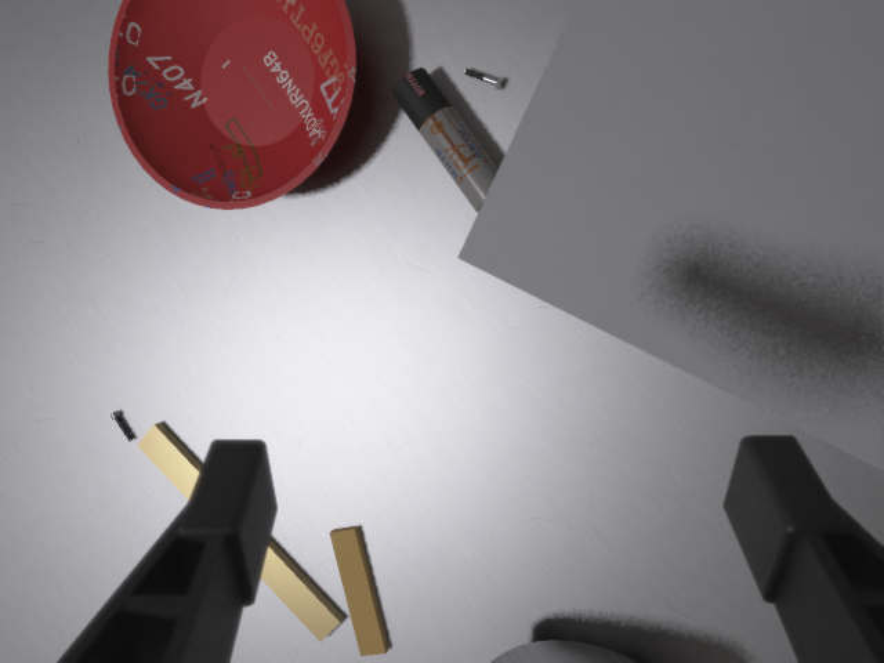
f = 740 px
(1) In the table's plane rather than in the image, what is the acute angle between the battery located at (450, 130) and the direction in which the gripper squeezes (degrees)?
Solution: Approx. 54°.
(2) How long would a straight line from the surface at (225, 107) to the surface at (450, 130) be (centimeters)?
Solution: Approx. 11.7 centimeters.
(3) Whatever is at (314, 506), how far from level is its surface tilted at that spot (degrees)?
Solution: Approx. 0°.
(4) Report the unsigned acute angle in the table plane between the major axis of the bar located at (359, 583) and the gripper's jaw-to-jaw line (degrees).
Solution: Approx. 76°.
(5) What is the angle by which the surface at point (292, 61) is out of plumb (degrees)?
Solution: Approx. 90°.
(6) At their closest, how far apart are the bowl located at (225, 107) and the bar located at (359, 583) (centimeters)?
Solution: Approx. 16.1 centimeters.
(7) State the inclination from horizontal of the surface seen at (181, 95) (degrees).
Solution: Approx. 37°.
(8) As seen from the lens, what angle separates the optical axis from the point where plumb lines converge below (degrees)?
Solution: Approx. 17°.
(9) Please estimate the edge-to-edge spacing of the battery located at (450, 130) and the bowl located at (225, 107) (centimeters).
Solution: Approx. 1.8 centimeters.
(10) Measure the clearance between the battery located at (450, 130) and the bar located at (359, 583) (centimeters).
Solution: Approx. 16.5 centimeters.
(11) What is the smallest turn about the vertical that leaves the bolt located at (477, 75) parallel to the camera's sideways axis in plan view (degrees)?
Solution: Approx. 22°.
